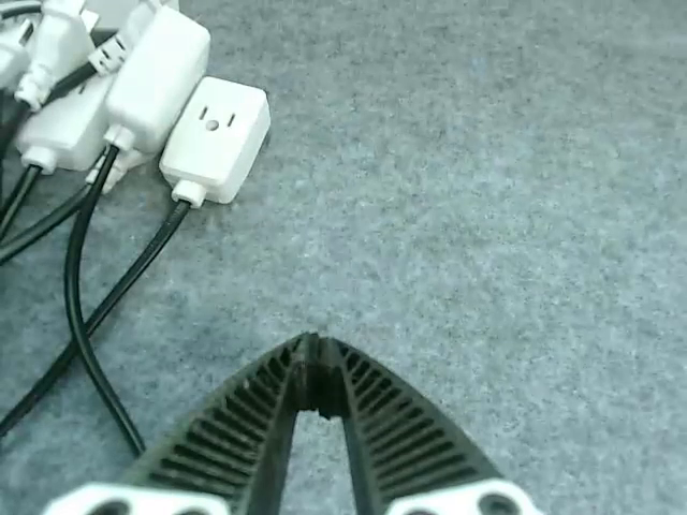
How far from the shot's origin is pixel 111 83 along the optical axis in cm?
18.8

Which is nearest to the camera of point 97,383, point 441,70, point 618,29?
point 97,383

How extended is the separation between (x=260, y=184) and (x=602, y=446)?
0.526ft

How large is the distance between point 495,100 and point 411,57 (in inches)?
1.89

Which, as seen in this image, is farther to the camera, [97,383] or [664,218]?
[664,218]

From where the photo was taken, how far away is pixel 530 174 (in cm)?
21.9

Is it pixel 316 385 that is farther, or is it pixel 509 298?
pixel 509 298

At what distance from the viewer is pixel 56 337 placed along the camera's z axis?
0.164 meters

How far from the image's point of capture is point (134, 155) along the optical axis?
0.186m

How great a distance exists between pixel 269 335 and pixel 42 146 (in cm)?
11.1

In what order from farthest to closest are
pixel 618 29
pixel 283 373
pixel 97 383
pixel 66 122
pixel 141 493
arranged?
pixel 618 29 → pixel 66 122 → pixel 97 383 → pixel 283 373 → pixel 141 493

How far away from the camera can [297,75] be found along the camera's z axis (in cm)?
23.3

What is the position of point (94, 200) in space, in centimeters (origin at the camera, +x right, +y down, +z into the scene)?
(-9.4, -2.1, 17.4)

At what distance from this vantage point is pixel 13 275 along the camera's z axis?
0.564 ft

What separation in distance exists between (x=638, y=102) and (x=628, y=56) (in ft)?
0.118

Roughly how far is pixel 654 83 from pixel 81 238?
283 mm

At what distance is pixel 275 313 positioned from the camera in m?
0.175

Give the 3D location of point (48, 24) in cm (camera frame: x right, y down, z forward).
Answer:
(-10.8, -8.2, 16.9)

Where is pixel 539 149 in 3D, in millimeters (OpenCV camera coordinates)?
(85, -51, 226)

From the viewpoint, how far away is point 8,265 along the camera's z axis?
17.4 cm

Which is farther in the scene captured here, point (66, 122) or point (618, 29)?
point (618, 29)

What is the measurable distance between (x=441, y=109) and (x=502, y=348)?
4.66 inches

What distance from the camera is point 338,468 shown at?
15.3 cm
